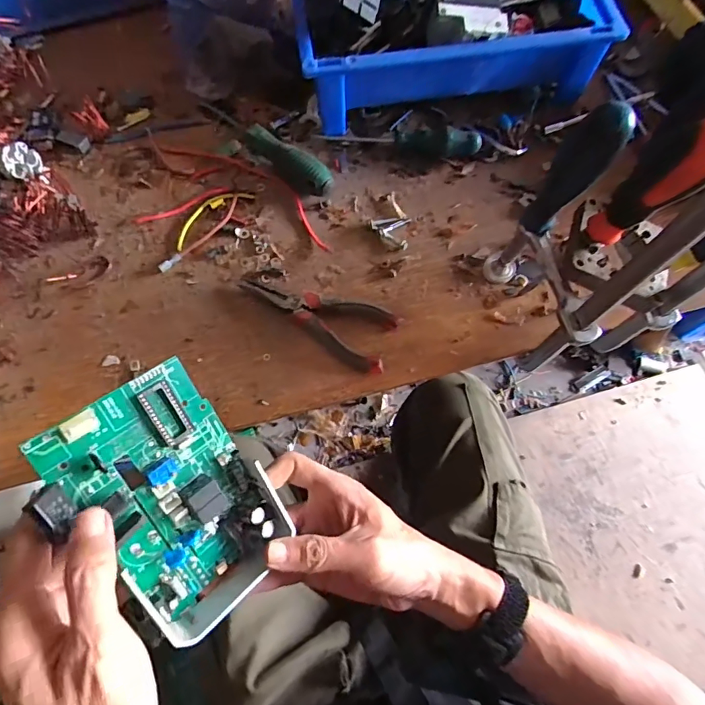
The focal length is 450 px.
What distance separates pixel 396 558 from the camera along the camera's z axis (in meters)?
0.292

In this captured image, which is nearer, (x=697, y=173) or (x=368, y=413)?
(x=697, y=173)

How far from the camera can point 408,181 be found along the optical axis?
18.75 inches

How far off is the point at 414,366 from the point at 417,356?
0.035 ft

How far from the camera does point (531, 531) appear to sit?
1.626 ft

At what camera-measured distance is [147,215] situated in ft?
1.528

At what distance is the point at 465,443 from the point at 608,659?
25.0cm

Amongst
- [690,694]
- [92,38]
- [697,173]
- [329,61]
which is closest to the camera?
[697,173]

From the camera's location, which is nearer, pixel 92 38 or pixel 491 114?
pixel 491 114

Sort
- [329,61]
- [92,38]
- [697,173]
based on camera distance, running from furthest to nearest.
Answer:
[92,38] → [329,61] → [697,173]

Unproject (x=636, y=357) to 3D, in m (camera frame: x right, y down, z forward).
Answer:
(0.716, 0.012, 1.146)

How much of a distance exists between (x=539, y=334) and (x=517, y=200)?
0.153m

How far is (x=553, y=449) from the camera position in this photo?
1.054 m

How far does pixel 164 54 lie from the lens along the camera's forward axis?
542mm

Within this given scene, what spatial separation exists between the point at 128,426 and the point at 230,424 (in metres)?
0.149

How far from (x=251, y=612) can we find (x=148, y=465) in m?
0.280

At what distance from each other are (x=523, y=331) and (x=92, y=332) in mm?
399

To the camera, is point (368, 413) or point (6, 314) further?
point (368, 413)

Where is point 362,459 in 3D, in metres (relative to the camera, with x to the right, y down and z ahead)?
(0.023, 0.255, 1.086)

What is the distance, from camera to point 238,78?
48.9cm

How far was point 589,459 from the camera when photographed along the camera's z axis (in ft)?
3.420

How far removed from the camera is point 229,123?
498 millimetres

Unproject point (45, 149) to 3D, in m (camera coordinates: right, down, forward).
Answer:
(-0.330, -0.218, 0.488)
